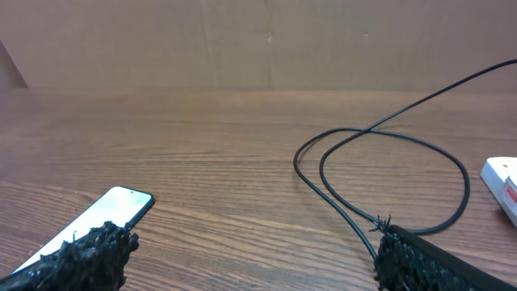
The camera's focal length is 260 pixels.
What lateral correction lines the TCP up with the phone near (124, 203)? left 16.8 cm
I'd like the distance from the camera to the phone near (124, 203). 33.1 cm
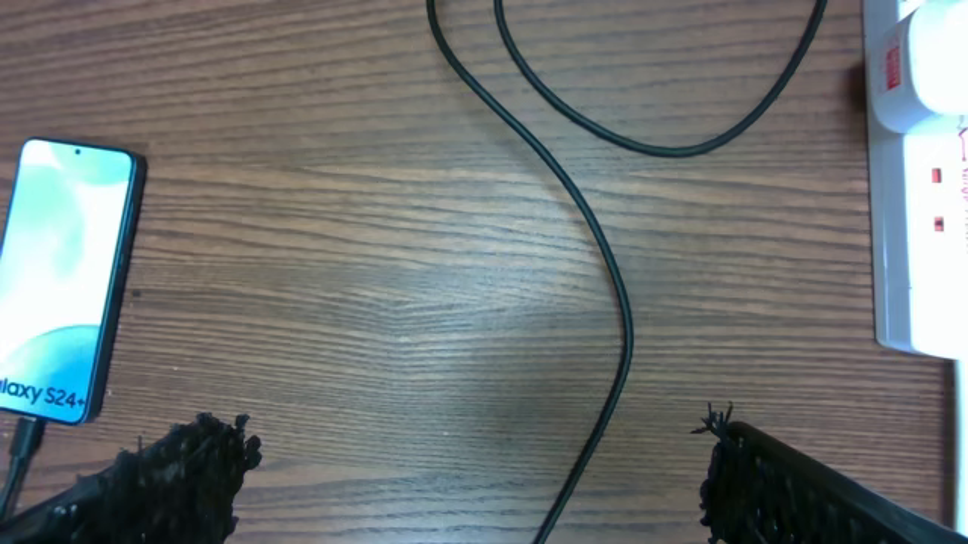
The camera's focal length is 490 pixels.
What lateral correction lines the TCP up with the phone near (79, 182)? left 23.2 cm
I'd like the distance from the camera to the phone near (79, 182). 27.9 cm
